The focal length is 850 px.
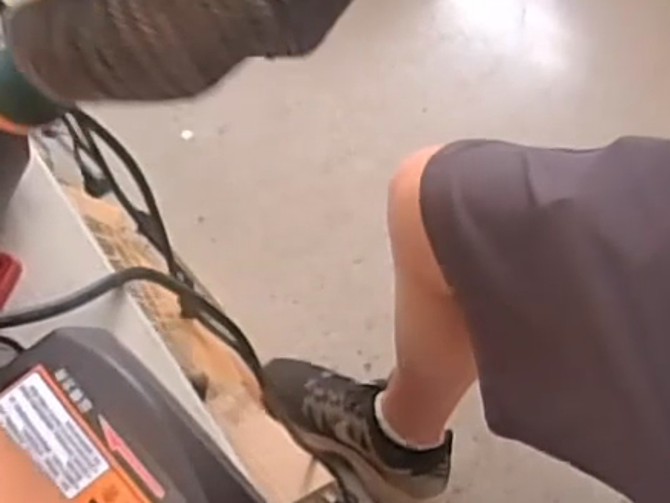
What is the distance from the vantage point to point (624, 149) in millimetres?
603

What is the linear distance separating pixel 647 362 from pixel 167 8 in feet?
1.484

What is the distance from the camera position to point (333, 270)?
128.0 cm

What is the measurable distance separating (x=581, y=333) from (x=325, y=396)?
0.566 meters

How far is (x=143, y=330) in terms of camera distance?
433 mm

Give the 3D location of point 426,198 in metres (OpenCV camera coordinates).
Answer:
(0.076, -0.044, 0.696)

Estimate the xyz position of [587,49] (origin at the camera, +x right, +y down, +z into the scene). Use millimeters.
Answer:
(436, -348, 1419)

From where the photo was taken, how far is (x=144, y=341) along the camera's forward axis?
1.413ft

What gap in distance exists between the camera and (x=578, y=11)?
1.417m

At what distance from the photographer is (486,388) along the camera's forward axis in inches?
27.12

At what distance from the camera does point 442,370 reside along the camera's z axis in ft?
2.932

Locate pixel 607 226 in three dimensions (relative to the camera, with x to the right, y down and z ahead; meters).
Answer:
(0.187, -0.017, 0.567)

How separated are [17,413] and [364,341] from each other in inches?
38.54

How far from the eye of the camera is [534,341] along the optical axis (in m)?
0.613

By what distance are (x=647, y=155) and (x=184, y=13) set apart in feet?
1.643

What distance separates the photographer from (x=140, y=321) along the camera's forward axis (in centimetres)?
43.8
